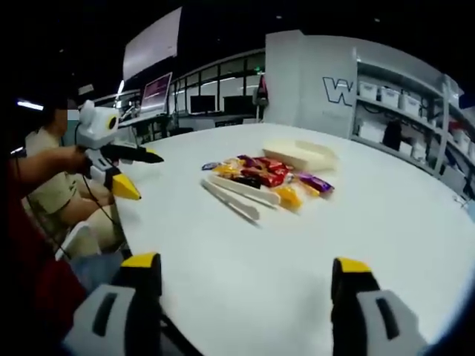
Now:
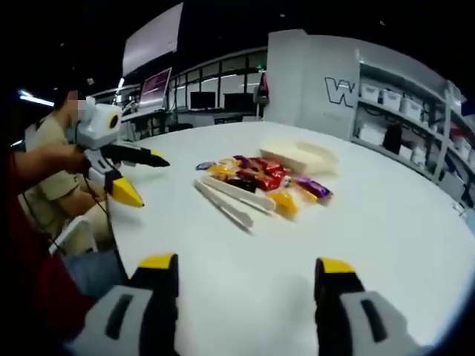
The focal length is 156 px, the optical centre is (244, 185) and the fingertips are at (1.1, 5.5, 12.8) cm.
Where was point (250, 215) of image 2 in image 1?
[257, 209]
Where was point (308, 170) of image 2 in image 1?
[309, 167]
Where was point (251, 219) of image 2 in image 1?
[257, 212]
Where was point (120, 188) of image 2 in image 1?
[119, 183]
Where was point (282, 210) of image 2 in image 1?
[286, 203]
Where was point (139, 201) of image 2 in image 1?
[136, 194]
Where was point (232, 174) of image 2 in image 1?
[237, 173]
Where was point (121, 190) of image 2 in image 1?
[120, 184]
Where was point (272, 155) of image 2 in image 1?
[274, 154]
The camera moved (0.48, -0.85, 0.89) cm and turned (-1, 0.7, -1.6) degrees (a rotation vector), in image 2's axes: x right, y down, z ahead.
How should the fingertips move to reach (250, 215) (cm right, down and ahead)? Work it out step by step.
Match in image 1: (257, 209)
Lens distortion: small
With the camera's turn undone = (257, 209) rotated by (1, -0.7, 1.6) degrees = (254, 207)
Shift in y = 207 - 215 = -8 px, too small to triangulate
Estimated depth ≈ 19.3 cm
Right of the camera = (x - centre x) × depth / focal length = (250 - 244) × 19.3 / 156 = 0.7 cm
Down from the camera = (y - centre y) × depth / focal length = (215 - 185) × 19.3 / 156 = 3.7 cm
From the fingertips = (right, down, depth) - fingertips = (0.7, 3.7, 19.3) - (1.1, 5.5, 12.8) = (-0.4, -1.8, 6.5) cm
Between the fingers? no
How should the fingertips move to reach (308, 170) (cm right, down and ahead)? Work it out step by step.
Match in image 1: (309, 167)
Lens distortion: small
With the camera's turn undone = (309, 167) rotated by (1, -0.7, 1.6) degrees = (307, 166)
Shift in y = 166 - 170 = -4 px, too small to triangulate
Estimated depth ≈ 29.0 cm
Right of the camera ≈ 12.7 cm
Down from the camera ≈ -3.0 cm
From the fingertips = (right, down, depth) - fingertips = (12.7, -3.0, 29.0) - (1.1, 5.5, 12.8) = (11.6, -8.5, 16.2) cm
Between the fingers? no
